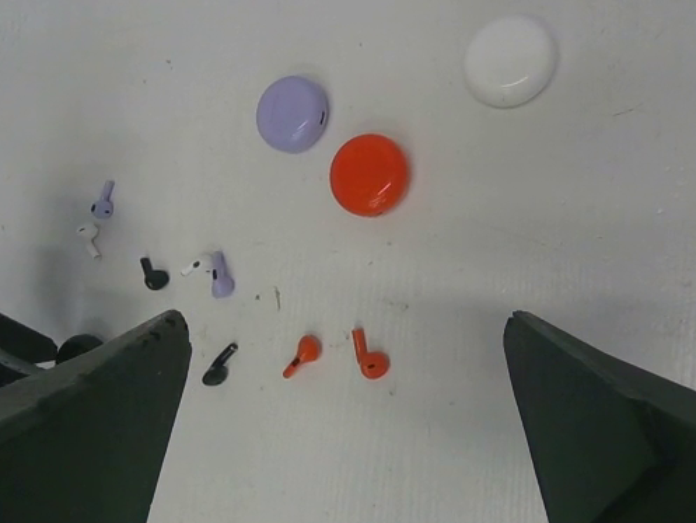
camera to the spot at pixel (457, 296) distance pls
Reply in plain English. The depth of the spot at pixel (457, 296) is 307 millimeters.
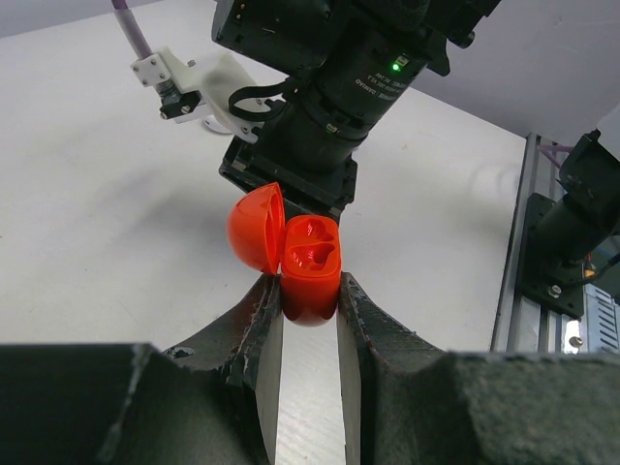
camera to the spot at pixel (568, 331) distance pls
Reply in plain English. The depth of the spot at pixel (568, 331) is 378 millimeters.
